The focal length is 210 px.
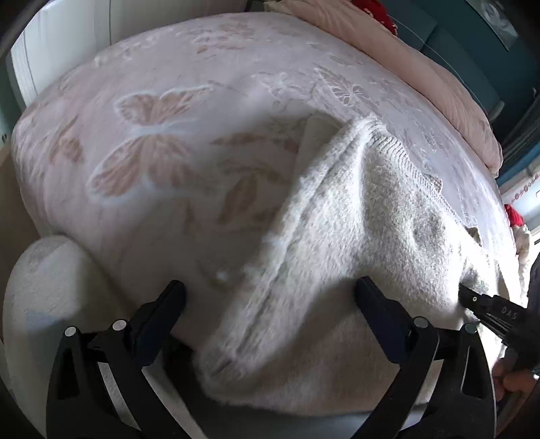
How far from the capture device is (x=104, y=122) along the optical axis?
0.12 metres

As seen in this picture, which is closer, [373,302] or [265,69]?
[373,302]

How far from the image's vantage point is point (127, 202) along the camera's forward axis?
0.355 ft

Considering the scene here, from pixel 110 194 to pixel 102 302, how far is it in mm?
68

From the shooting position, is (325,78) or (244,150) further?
(325,78)

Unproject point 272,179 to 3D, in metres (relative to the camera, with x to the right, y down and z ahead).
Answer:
(0.003, -0.029, 0.147)

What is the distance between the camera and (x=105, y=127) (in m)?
0.12

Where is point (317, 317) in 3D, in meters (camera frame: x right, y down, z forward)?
(0.025, 0.051, 0.100)

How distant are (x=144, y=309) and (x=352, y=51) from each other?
834 mm

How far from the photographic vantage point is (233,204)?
13.0cm

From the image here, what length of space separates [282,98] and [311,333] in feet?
0.71

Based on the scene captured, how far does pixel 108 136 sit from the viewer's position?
4.76 inches

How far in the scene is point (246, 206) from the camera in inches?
5.18

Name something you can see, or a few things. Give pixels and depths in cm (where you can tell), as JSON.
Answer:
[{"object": "pink butterfly-print blanket", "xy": [152, 142], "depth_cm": 13.1}, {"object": "sweater", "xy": [337, 236]}]

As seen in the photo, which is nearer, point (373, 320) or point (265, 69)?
point (373, 320)

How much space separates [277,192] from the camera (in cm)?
14.3

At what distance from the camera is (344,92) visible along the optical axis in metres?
0.26

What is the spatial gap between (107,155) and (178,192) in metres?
0.07
